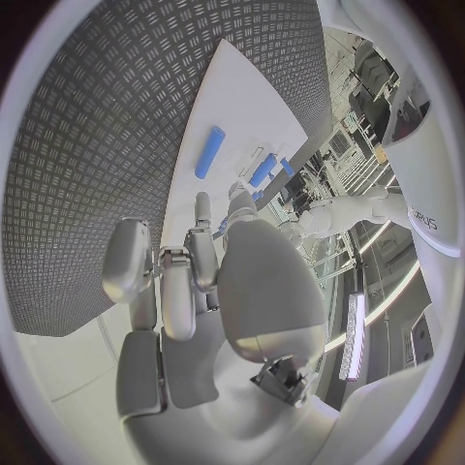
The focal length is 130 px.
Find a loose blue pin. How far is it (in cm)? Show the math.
Location: (209, 152)
Edges: (197, 177), (219, 128)
Size in the image = √((219 - 197)² + (177 - 128)²) = 54 px
Physical size ≈ 5.6 cm
Depth = focal length · physical size / size in the image = 130 · 5.6 / 54 = 13.5 cm
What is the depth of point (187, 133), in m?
0.12
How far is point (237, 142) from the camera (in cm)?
17.0
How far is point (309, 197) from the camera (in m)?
1.39
